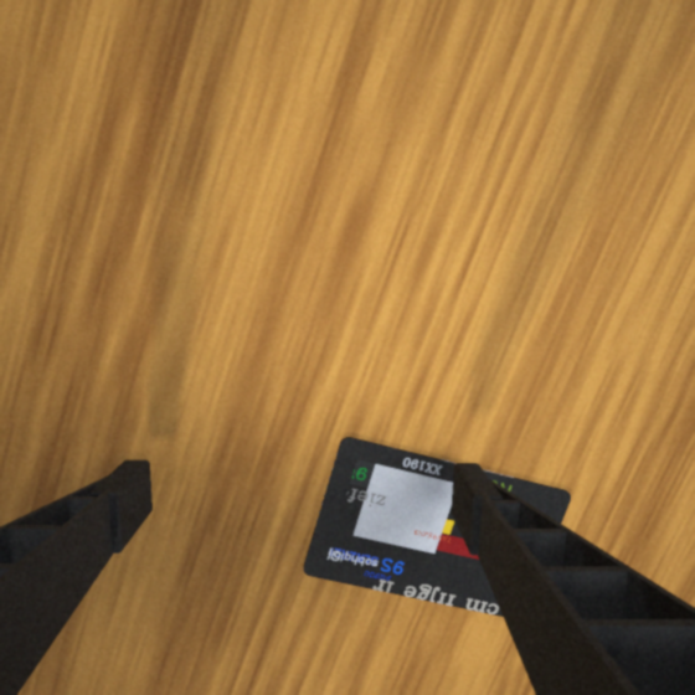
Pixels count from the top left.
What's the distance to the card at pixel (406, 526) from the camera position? About 16.9 centimetres
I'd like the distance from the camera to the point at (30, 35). About 13.3 centimetres
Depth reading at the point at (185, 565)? About 16.7 centimetres
